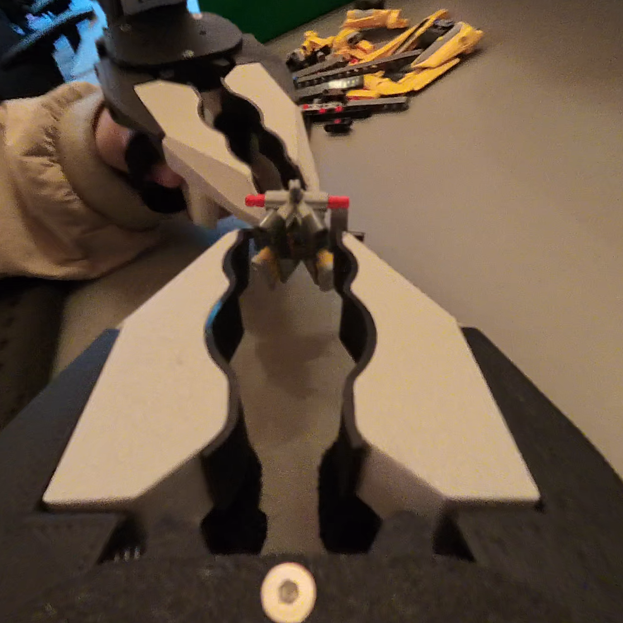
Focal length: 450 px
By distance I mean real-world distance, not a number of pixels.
<question>I'm wondering how far the point at (x=542, y=169) is from the point at (x=432, y=44).</question>
<answer>17.2 cm</answer>
<question>Do you think the point at (x=84, y=570) or the point at (x=226, y=29) is closer to the camera?</question>
<answer>The point at (x=84, y=570)</answer>
<question>The point at (x=288, y=0) is how far from the camera?</question>
<answer>50.2 cm</answer>
<question>When you look at this picture and think about how far things are from the camera, which would you say is nearer, the point at (x=33, y=244) or the point at (x=542, y=169)?</question>
<answer>The point at (x=542, y=169)</answer>
